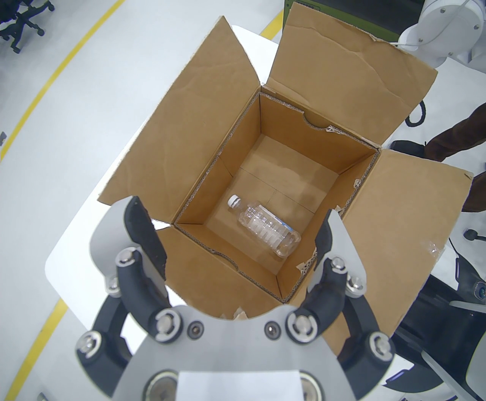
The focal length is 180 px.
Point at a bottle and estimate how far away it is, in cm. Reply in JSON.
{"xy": [272, 231], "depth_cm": 40.1}
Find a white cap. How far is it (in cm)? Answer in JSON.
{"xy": [233, 198], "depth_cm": 42.7}
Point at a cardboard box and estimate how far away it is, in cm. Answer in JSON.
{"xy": [294, 144], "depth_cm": 43.3}
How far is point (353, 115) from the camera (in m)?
0.28
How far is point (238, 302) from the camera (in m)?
0.23
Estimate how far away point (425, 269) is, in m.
0.20
